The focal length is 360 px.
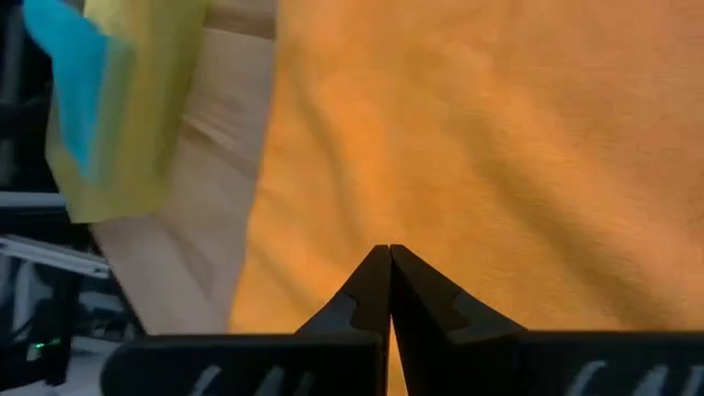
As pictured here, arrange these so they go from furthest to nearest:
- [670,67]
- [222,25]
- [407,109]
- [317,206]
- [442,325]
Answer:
[222,25]
[317,206]
[407,109]
[670,67]
[442,325]

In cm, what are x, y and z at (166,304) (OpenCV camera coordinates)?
(-18.9, 10.4, 34.7)

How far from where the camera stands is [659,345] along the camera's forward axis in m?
0.035

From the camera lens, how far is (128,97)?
0.982ft

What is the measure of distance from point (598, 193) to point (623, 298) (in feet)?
0.119

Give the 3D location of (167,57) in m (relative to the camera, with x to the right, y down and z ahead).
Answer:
(-0.167, -0.123, 0.308)

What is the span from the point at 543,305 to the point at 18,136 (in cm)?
60.4

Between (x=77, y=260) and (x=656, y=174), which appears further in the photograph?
(x=77, y=260)

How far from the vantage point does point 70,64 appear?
11.40 inches

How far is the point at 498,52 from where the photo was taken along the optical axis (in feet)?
0.487

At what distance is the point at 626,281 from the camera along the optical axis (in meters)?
0.118

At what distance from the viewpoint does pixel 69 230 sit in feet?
1.638

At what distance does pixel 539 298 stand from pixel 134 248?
0.429 m

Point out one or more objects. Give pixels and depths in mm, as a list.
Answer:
- orange towel (496, 143): 148 mm

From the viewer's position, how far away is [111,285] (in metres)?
0.463

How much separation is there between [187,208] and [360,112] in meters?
0.213

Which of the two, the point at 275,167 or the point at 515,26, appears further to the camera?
the point at 275,167

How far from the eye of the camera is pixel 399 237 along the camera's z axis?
177 millimetres
